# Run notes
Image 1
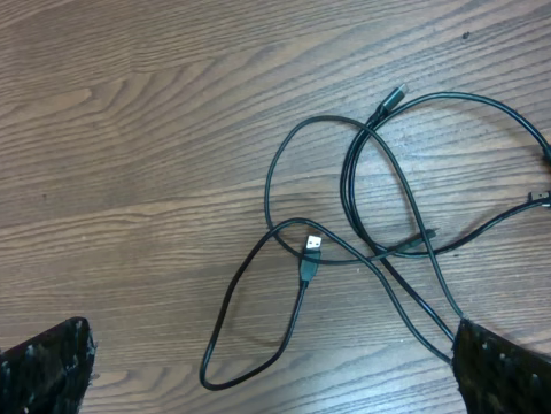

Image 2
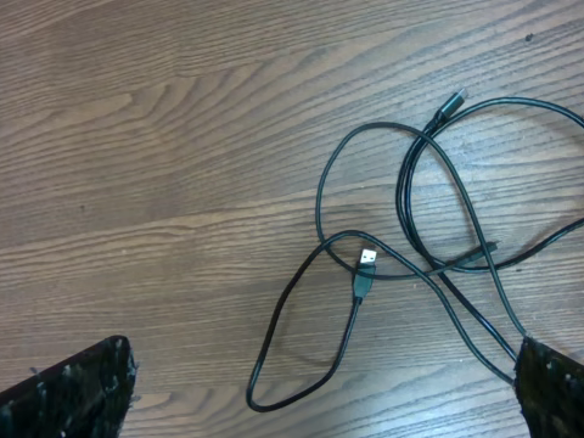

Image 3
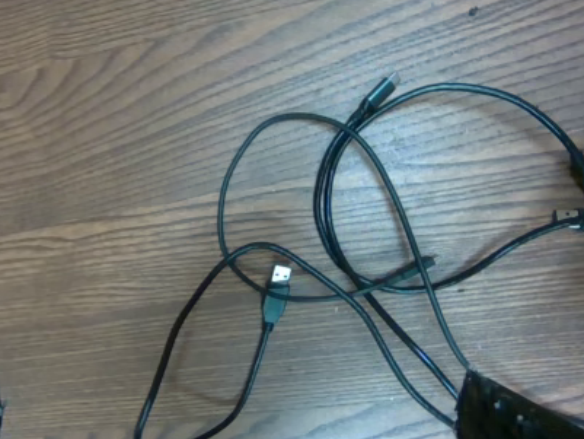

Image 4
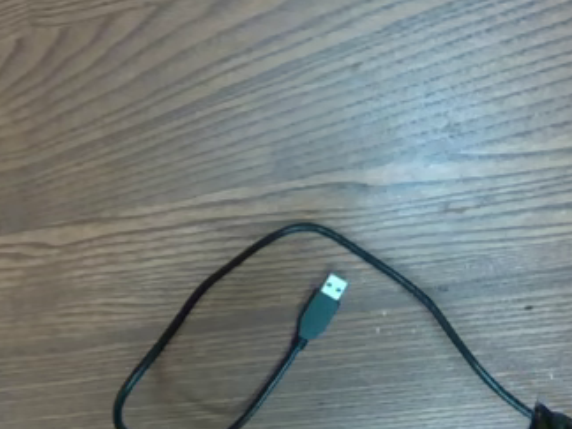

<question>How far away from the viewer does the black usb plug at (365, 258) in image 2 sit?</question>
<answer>The camera is 324 mm from the black usb plug at (365, 258) in image 2.</answer>
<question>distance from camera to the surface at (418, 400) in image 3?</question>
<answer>About 335 mm from the camera.</answer>
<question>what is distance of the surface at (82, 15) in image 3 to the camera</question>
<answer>340 mm, roughly.</answer>
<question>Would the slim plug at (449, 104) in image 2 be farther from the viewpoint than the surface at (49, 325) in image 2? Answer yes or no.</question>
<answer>No.</answer>
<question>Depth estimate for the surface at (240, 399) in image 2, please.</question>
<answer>About 364 mm from the camera.</answer>
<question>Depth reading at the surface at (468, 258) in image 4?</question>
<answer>The depth is 331 mm.</answer>
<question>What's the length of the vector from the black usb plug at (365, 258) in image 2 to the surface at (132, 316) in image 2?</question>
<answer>It comes to 229 mm.</answer>
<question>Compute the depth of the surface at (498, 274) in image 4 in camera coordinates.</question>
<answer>Around 329 mm.</answer>
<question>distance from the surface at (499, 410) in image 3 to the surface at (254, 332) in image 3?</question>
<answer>Approximately 265 mm.</answer>
